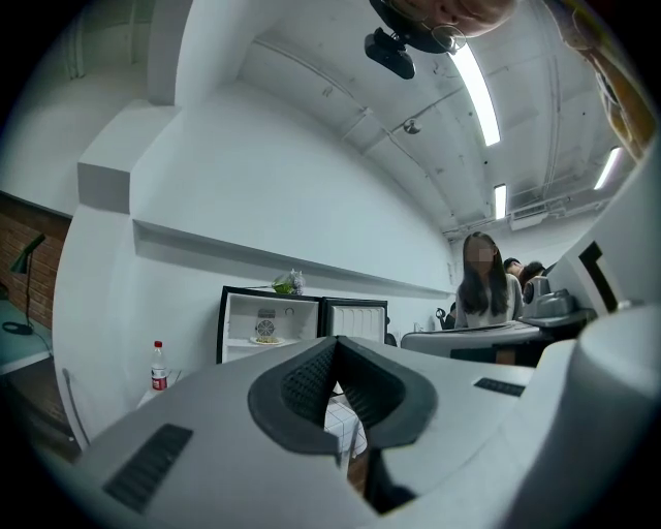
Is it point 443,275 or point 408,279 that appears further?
point 443,275

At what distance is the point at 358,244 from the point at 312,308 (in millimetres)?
784

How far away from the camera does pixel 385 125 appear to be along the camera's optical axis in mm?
1313

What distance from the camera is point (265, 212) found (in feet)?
2.783

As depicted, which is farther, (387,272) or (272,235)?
(387,272)

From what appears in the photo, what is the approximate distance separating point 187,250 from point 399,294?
204.0cm

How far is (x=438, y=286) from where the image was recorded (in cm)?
250.4

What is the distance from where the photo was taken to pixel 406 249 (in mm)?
1871

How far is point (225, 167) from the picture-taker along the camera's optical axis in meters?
0.723

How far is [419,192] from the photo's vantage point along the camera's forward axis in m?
2.318

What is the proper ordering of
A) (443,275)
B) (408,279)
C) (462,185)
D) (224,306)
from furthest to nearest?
1. (443,275)
2. (462,185)
3. (408,279)
4. (224,306)

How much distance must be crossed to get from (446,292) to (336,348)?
3833 millimetres

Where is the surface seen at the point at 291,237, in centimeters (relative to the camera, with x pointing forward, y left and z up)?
(92.7, 24.6, 16.1)

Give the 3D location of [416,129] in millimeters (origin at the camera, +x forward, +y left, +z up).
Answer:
(1130, -826, 1308)

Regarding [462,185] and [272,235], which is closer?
[272,235]

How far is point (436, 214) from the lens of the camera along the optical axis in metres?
2.824

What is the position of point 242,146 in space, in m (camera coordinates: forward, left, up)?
(0.798, 0.590, 0.772)

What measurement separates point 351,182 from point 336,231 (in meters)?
0.639

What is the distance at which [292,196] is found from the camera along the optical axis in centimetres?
98.6

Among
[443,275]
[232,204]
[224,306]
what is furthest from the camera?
[443,275]

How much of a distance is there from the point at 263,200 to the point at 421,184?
241.0cm

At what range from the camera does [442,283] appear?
8.943 ft

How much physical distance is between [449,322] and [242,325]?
110.71 inches
